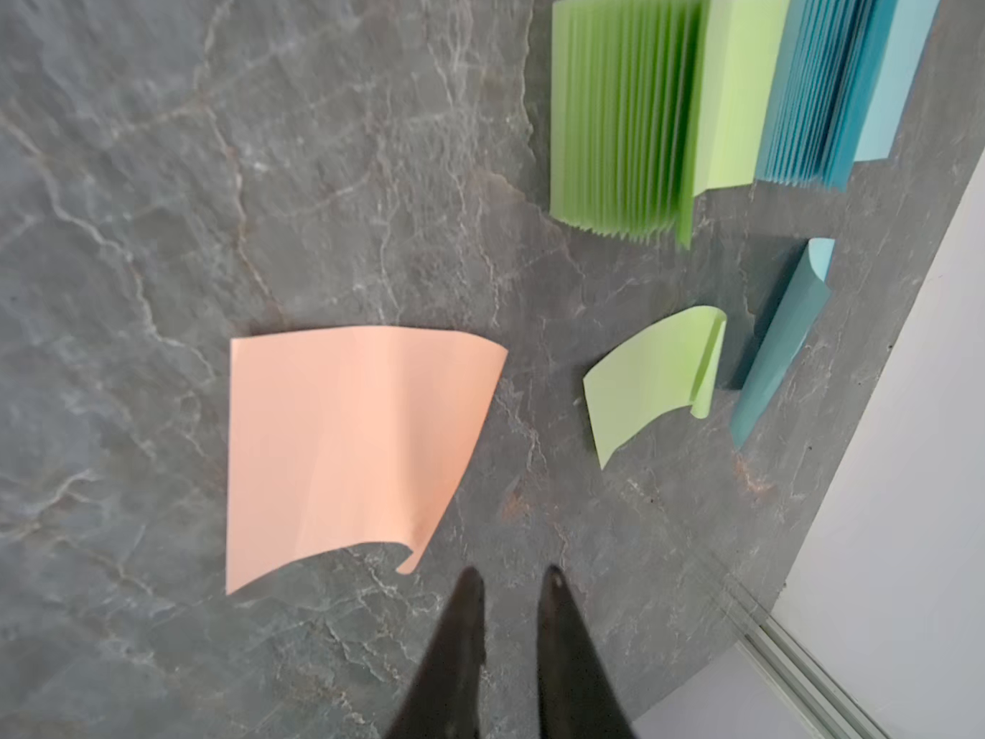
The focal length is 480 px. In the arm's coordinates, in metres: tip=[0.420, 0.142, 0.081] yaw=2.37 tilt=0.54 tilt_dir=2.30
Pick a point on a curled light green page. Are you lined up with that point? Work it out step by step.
Curled light green page: pixel (657, 373)
Where the gripper would land: (394, 404)
Error right in the picture ≈ 0.112 m
Error up in the picture ≈ -0.025 m, ignoring height (the point only appears above the landing spot because of the viewpoint)
Picture right, in the arm's axes = (cos(yaw), sin(yaw)) = (cos(2.37), sin(2.37)) = (-0.717, 0.697)
Picture up, in the arm's axes = (-sin(yaw), cos(yaw)) = (-0.697, -0.717)
Move = error right × picture right + error up × picture up = 0.112 × (-0.717, 0.697) + (-0.025) × (-0.697, -0.717) = (-0.063, 0.096) m
Goal = tip + move = (0.420, 0.142) + (-0.063, 0.096) = (0.357, 0.238) m
Length of the move = √((-0.063)² + 0.096²) = 0.115 m
Lined up (within 0.02 m)? 0.115 ≥ 0.02, so no
